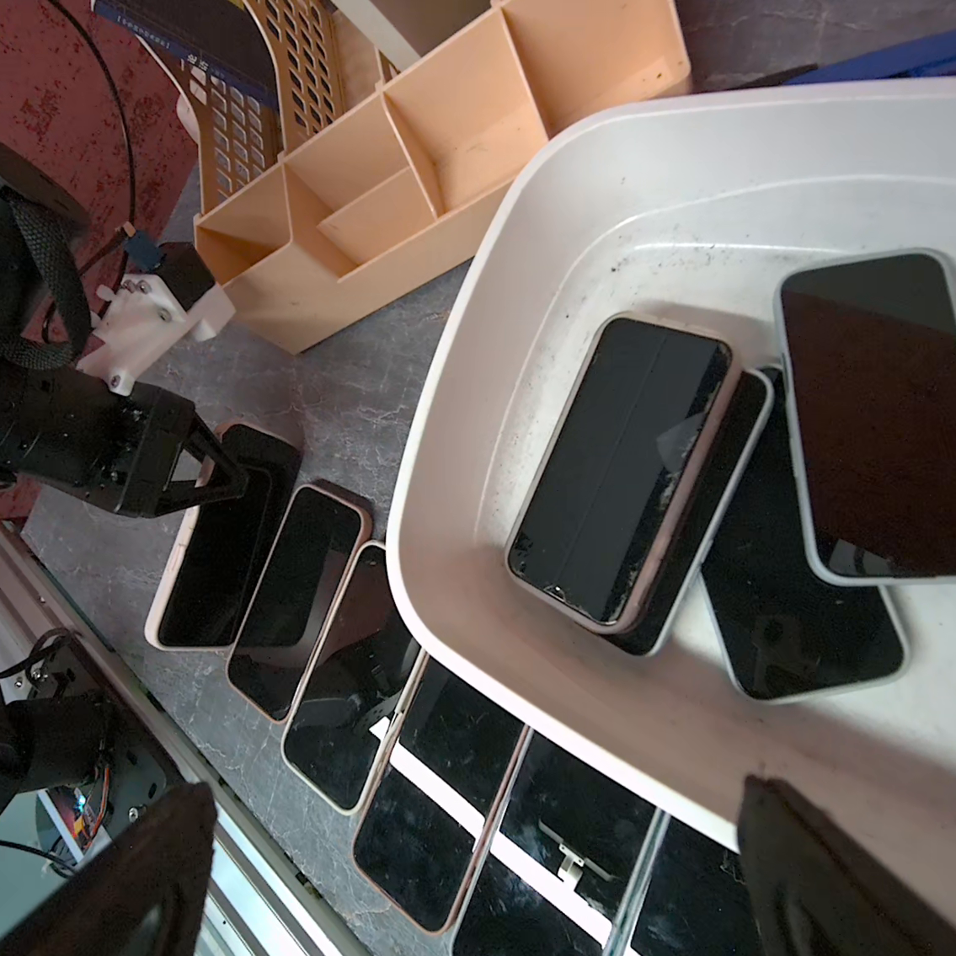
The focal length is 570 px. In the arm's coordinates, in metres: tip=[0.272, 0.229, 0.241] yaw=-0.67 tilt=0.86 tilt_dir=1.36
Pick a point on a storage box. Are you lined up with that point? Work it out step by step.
Storage box: pixel (472, 288)
Spot straight below the gripper: (659, 733)
Gap right in the picture ≈ -0.075 m
Gap up in the picture ≈ 0.210 m
Picture right, in the arm's axes = (cos(yaw), sin(yaw)) = (cos(-0.67), sin(-0.67)) = (0.784, -0.621)
Picture up, in the arm's axes = (-sin(yaw), cos(yaw)) = (0.621, 0.784)
Move = gap right × picture right + gap up × picture up = -0.075 × (0.784, -0.621) + 0.210 × (0.621, 0.784) = (0.072, 0.211) m
New position = tip + move = (0.272, 0.229) + (0.072, 0.211) = (0.344, 0.440) m
Distance to move = √(0.072² + 0.211²) = 0.223 m
Lined up (within 0.02 m)? 0.223 ≥ 0.02, so no
